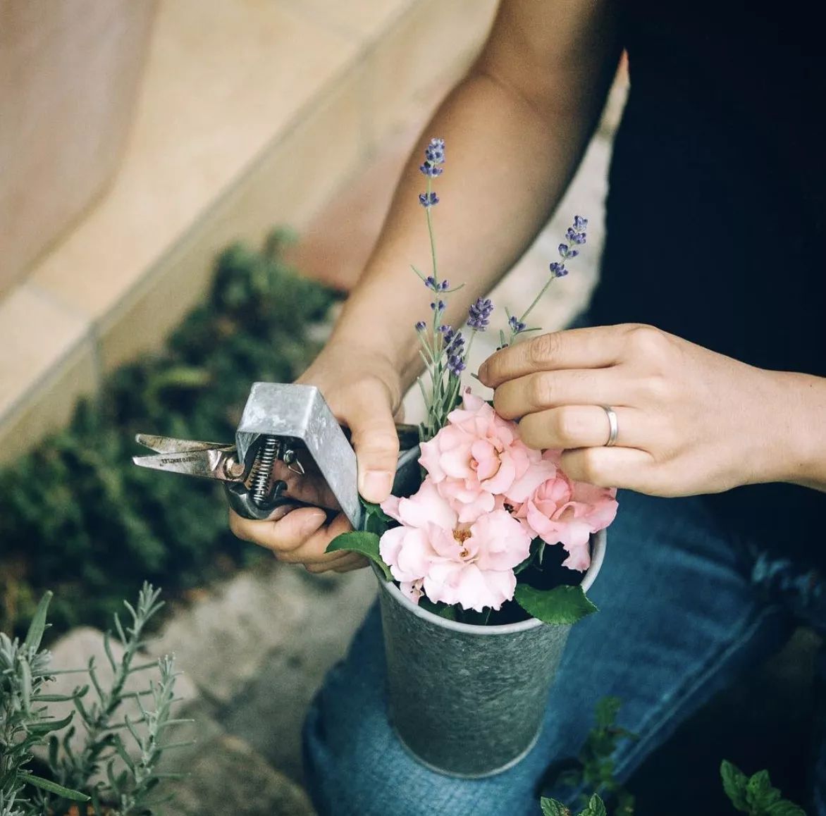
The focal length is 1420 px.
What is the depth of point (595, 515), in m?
0.676
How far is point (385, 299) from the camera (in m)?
0.875
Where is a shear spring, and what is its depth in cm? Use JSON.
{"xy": [263, 469], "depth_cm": 68.6}
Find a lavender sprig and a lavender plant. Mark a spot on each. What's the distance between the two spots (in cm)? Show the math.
Lavender sprig: pixel (556, 272), depth ~ 70.7 cm
Lavender plant: pixel (450, 340), depth ~ 72.6 cm
Offset across the image ~ 6.2 cm
Depth offset = 72.6 - 70.7 = 1.9 cm
Straight-line distance = sqrt(offset across the image**2 + depth offset**2) = sqrt(6.2**2 + 1.9**2) = 6.5 cm
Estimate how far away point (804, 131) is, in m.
0.799
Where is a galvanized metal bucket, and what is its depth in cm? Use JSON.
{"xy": [469, 681], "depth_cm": 72.8}
